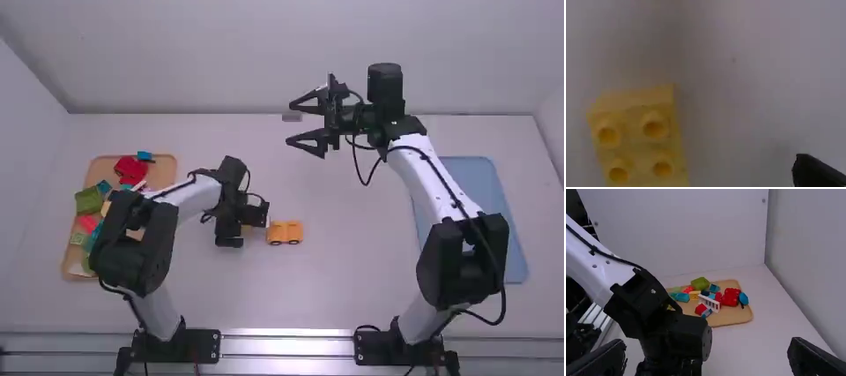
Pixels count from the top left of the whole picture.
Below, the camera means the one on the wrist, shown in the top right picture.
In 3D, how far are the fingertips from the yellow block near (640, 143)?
19 millimeters.

